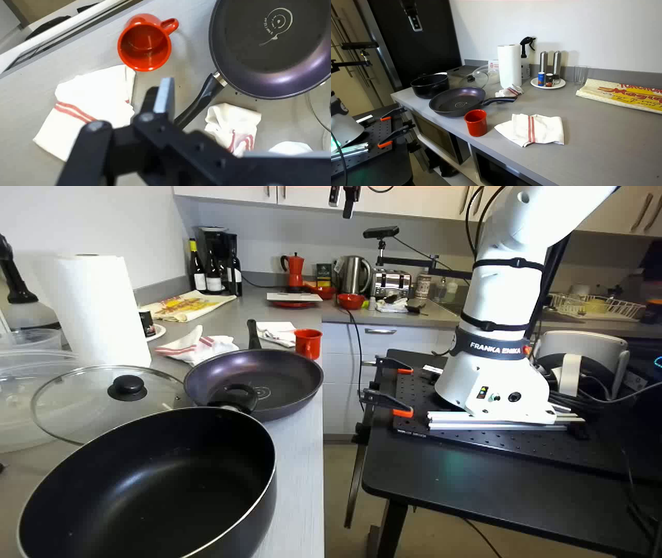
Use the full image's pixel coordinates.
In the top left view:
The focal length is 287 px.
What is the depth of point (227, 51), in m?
0.599
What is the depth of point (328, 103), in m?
0.699
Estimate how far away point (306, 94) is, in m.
0.677
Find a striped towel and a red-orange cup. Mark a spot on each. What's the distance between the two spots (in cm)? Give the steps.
Striped towel: at (91, 91), depth: about 59.4 cm
Red-orange cup: at (145, 46), depth: about 58.2 cm
Offset across the image: about 14.5 cm
Depth offset = 59.4 - 58.2 = 1.2 cm
Straight-line distance = sqrt(offset across the image^2 + depth offset^2) = sqrt(14.5^2 + 1.2^2) = 14.5 cm
